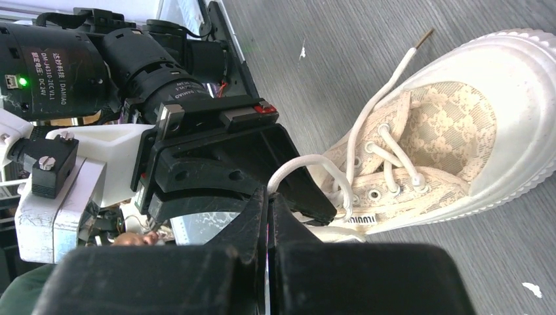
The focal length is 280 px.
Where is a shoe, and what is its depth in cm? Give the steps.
Position in the image: (448, 151)
Edge pixels: (422, 68), (454, 218)
Apparent size = √((454 - 422)² + (218 - 68)²) = 153 px
Real size ≈ 9.8 cm
Distance = focal length × real size / apparent size = 280 × 9.8 / 153 = 17.9 cm
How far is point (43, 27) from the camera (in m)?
0.167
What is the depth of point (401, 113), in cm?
18.5
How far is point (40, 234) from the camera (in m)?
0.115
